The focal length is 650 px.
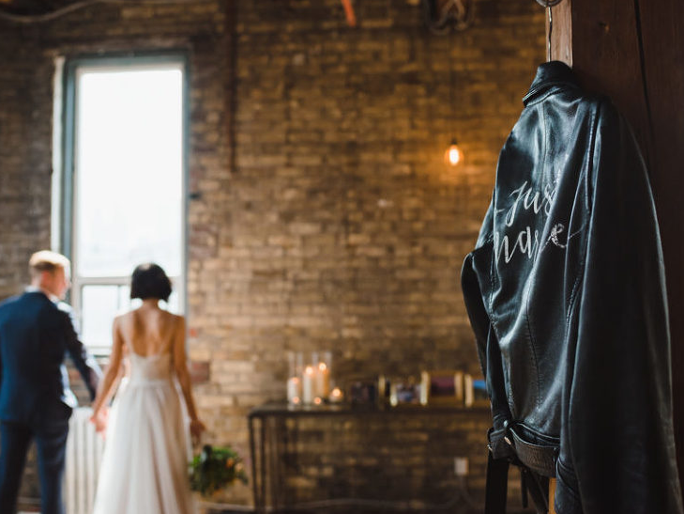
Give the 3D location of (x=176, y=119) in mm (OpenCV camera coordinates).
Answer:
(-1313, -1091, 5148)

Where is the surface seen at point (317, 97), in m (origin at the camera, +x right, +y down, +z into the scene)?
(-0.19, -1.21, 4.91)

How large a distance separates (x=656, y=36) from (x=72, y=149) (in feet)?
15.6

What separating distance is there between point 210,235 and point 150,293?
1097mm

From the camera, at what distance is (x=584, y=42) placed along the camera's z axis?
4.67ft

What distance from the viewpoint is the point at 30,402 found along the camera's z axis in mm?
3867

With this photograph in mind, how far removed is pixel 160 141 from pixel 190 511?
2779 mm

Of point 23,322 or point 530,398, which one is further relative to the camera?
point 23,322

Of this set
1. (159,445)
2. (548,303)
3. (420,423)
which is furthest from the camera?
(420,423)

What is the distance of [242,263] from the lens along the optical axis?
4.92 m

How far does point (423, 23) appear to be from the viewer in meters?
4.85

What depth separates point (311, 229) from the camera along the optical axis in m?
4.89

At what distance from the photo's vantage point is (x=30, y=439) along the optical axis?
3.97 m

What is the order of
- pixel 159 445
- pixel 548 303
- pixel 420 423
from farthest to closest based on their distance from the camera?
pixel 420 423
pixel 159 445
pixel 548 303

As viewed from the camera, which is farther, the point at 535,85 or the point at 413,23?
the point at 413,23

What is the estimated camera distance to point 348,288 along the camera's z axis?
485 centimetres

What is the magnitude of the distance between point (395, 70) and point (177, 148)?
5.93ft

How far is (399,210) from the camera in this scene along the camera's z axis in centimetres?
484

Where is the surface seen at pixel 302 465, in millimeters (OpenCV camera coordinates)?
(-289, 1526, 4822)

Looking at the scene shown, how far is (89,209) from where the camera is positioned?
5.20 metres

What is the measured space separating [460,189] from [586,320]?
3.78 m

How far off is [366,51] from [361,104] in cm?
41
